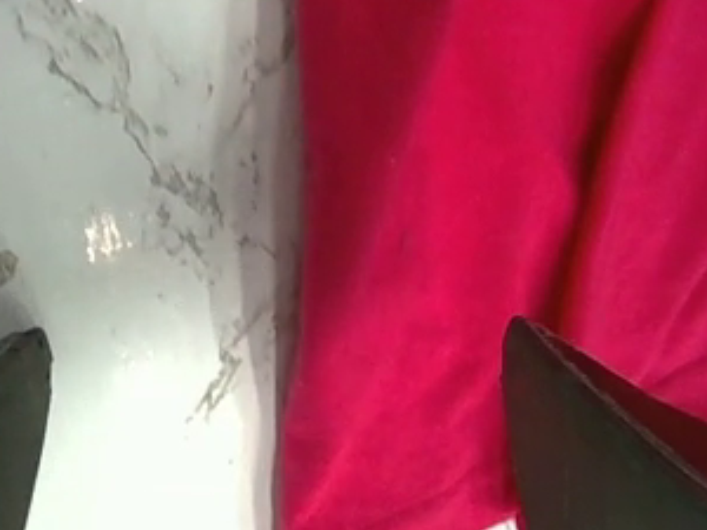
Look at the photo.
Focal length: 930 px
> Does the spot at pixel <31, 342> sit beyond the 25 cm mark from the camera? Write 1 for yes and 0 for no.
0
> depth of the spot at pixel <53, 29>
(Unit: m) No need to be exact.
0.13 m
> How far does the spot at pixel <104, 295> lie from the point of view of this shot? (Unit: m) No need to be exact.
0.15 m
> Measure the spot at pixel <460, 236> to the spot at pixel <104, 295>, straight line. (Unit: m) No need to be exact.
0.07 m
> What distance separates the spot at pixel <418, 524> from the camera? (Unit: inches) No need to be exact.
9 in
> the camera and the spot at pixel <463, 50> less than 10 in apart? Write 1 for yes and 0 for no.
1
